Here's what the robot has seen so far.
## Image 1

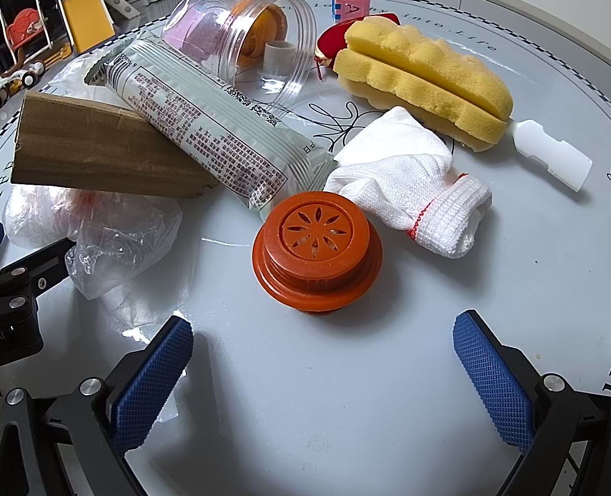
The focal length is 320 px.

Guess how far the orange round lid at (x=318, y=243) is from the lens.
approx. 9.6 cm
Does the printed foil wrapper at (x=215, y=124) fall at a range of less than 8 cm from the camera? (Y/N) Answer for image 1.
N
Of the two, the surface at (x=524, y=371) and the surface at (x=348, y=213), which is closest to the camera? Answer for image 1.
the surface at (x=524, y=371)
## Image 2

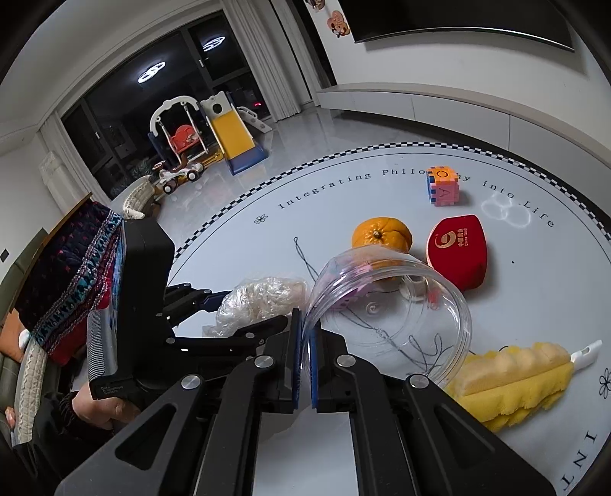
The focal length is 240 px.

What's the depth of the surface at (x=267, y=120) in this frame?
approx. 301.6 cm
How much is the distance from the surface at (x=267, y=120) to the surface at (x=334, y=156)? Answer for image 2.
approx. 319.7 cm
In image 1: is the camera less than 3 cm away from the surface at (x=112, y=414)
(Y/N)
N
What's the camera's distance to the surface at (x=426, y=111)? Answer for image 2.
approx. 101.5 cm
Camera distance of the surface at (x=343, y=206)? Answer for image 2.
approx. 32.7 cm
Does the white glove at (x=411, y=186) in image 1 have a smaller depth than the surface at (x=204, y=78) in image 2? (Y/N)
Y
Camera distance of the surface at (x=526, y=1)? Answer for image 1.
approx. 73.2 cm
